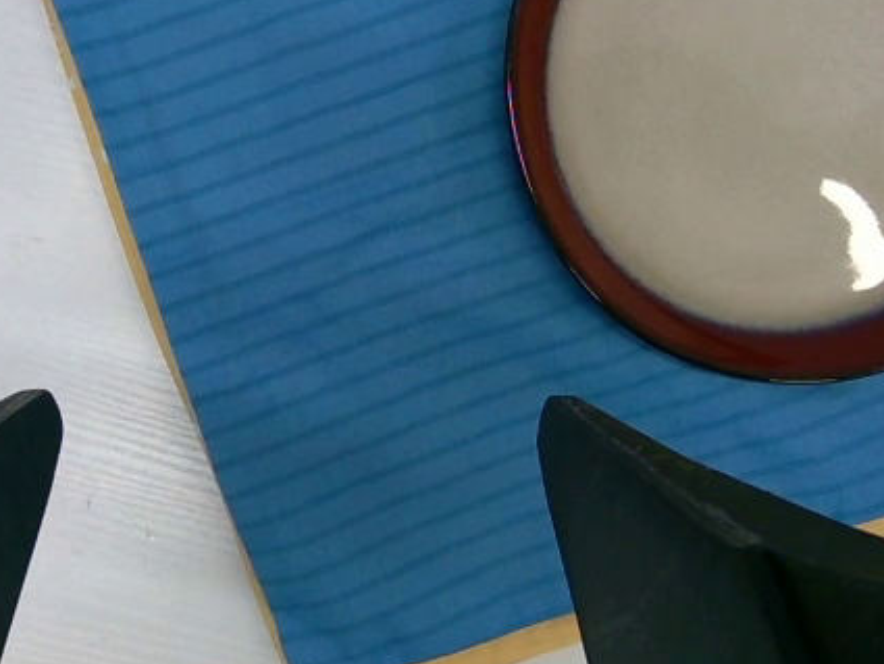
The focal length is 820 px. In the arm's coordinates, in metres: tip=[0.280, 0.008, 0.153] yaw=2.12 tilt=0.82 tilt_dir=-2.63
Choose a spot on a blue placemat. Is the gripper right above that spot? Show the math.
Blue placemat: pixel (288, 28)
Where the gripper would land: (299, 342)
Gap right in the picture ~ -0.003 m
Gap up in the picture ~ 0.108 m
Picture right, in the arm's axes = (cos(yaw), sin(yaw)) = (cos(2.12), sin(2.12)) = (-0.522, 0.853)
Picture up, in the arm's axes = (-sin(yaw), cos(yaw)) = (-0.853, -0.522)
Move = gap right * picture right + gap up * picture up = -0.003 * (-0.522, 0.853) + 0.108 * (-0.853, -0.522) = (-0.091, -0.059) m
New position = tip + move = (0.280, 0.008) + (-0.091, -0.059) = (0.189, -0.051) m
Length of the move = sqrt((-0.091)**2 + (-0.059)**2) = 0.108 m
Lined up (within 0.02 m)? 0.108 >= 0.02, so no
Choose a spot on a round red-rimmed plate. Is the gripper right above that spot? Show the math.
Round red-rimmed plate: pixel (756, 38)
Where the gripper would land: (299, 342)
Gap right in the picture ~ 0.157 m
Gap up in the picture ~ 0.105 m
Picture right, in the arm's axes = (cos(yaw), sin(yaw)) = (cos(2.12), sin(2.12)) = (-0.522, 0.853)
Picture up, in the arm's axes = (-sin(yaw), cos(yaw)) = (-0.853, -0.522)
Move = gap right * picture right + gap up * picture up = 0.157 * (-0.522, 0.853) + 0.105 * (-0.853, -0.522) = (-0.172, 0.079) m
New position = tip + move = (0.280, 0.008) + (-0.172, 0.079) = (0.108, 0.087) m
Length of the move = sqrt((-0.172)**2 + 0.079**2) = 0.189 m
Lined up (within 0.02 m)? 0.189 >= 0.02, so no
